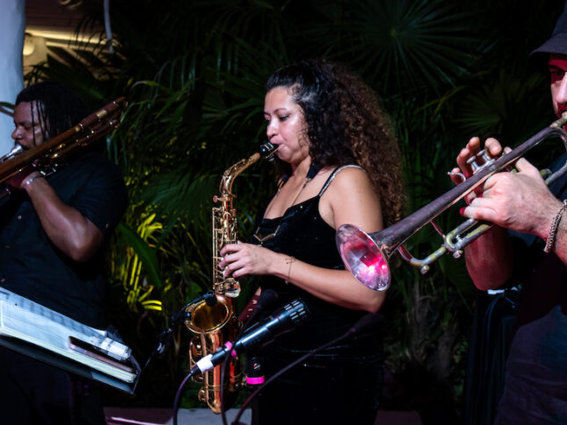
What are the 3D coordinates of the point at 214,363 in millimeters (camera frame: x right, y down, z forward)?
(-142, 308, 1395)

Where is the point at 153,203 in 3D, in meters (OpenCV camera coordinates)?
(-0.81, -0.05, 4.22)

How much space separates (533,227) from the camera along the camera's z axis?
54.6 inches

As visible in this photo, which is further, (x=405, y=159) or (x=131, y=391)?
(x=405, y=159)

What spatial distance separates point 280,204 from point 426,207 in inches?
33.4

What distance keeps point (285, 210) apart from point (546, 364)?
38.0 inches

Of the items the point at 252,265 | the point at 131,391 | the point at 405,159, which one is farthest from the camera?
the point at 405,159

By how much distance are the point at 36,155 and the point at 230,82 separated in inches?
83.1

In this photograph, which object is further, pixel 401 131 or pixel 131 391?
pixel 401 131

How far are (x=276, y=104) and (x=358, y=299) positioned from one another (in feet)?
2.33

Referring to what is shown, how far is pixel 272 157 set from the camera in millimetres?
2494

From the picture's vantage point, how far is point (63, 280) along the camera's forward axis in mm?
2340

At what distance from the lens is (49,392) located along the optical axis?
7.45ft

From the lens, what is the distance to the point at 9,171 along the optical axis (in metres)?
2.25

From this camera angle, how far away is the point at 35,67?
185 inches

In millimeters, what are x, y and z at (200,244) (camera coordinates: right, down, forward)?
(-578, 224, 4688)

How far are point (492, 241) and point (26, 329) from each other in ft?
3.76

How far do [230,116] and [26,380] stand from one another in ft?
7.35

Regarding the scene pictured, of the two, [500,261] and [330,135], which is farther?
[330,135]

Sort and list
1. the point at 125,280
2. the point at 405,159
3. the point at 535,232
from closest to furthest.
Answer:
the point at 535,232, the point at 405,159, the point at 125,280

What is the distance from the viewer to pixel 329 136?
87.7 inches

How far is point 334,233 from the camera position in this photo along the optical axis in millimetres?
2112

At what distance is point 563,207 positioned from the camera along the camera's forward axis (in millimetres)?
1397
